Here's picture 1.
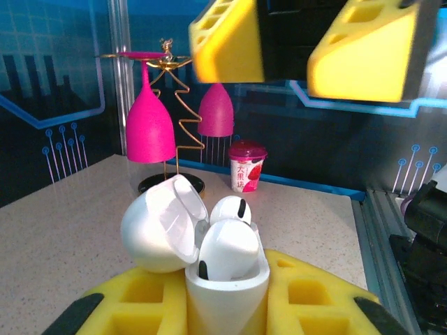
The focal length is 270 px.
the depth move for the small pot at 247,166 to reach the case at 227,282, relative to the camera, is closer
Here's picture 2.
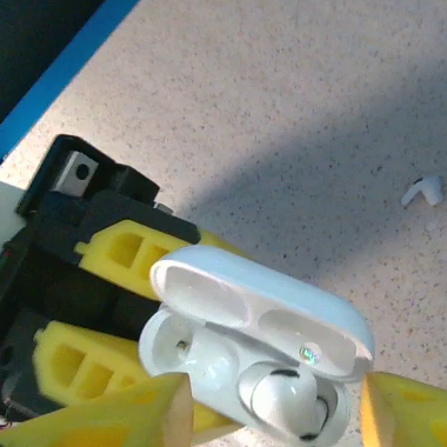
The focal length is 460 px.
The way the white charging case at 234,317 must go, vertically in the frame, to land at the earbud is down.
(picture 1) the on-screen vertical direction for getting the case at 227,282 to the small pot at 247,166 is up
